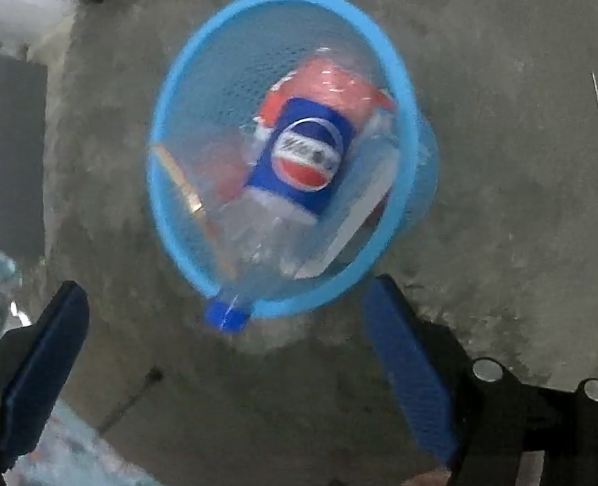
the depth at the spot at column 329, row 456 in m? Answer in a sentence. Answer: It's about 0.536 metres away.
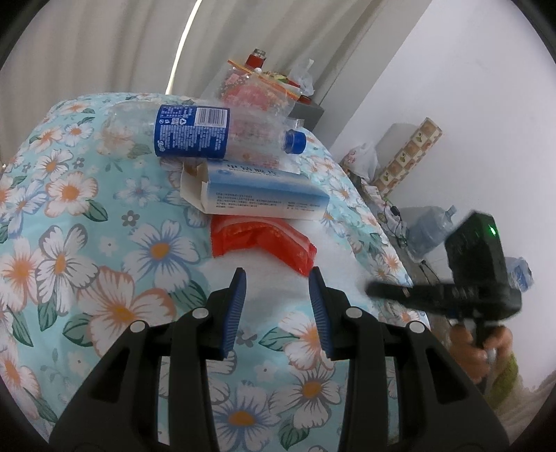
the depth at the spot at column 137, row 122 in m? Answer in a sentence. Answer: It's about 0.245 metres away.
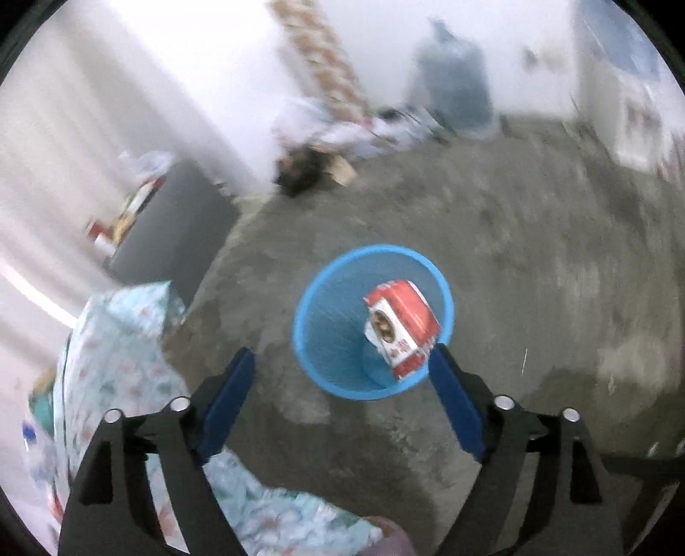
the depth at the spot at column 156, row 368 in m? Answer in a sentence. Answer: It's about 0.359 metres away.
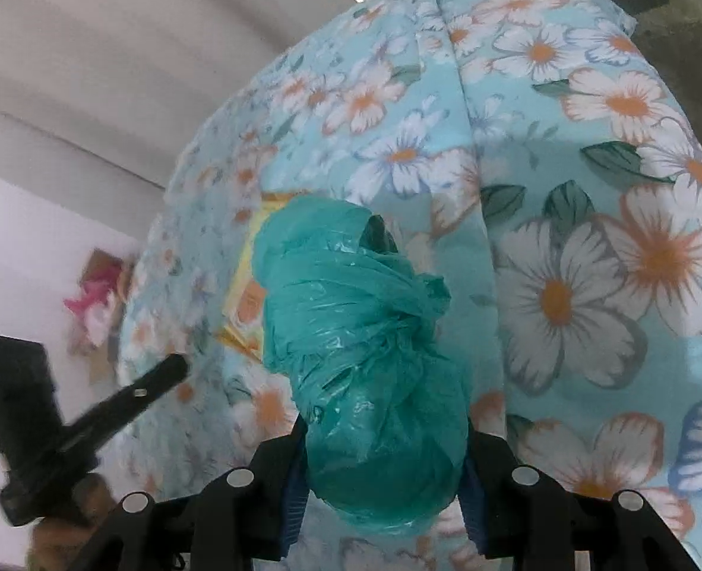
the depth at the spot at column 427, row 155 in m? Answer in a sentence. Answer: It's about 0.187 metres away.
